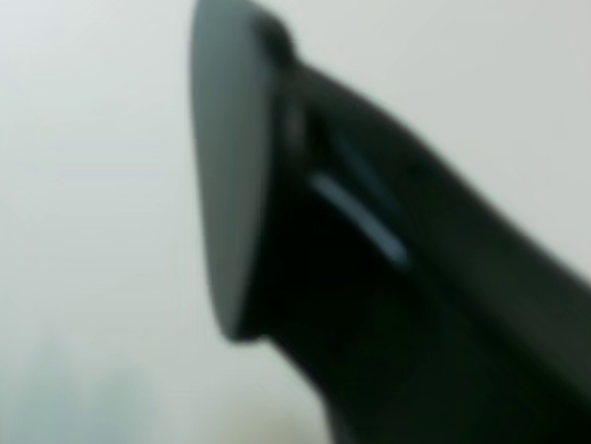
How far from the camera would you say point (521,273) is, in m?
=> 0.074 metres
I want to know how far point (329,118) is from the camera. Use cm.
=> 8.6 centimetres
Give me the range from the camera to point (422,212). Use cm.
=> 7.8 centimetres
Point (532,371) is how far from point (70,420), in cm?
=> 13.6 centimetres
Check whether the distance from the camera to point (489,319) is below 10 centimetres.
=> yes
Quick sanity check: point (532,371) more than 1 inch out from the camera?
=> yes
